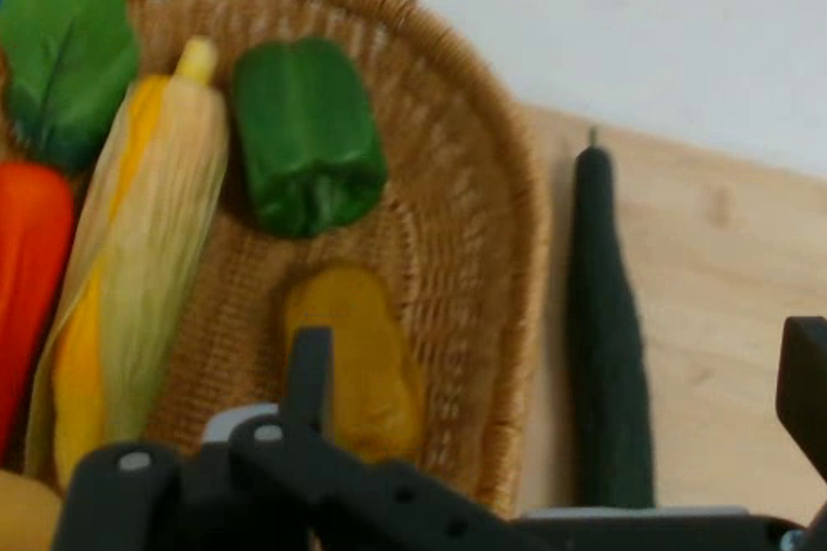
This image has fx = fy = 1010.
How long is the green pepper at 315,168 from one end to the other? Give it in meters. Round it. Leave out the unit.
0.09
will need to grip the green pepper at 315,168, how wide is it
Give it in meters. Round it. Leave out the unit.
0.06
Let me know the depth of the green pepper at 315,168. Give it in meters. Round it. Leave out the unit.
0.44
